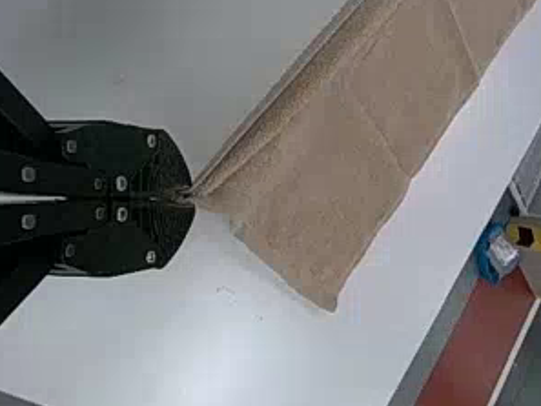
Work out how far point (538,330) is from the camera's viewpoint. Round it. 277 cm
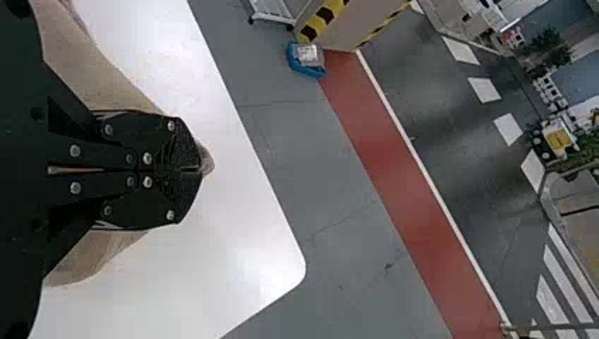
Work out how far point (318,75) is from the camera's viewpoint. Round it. 230 cm
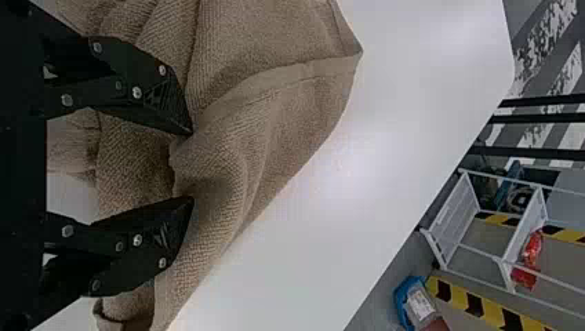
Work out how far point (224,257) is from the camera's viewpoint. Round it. 28 cm
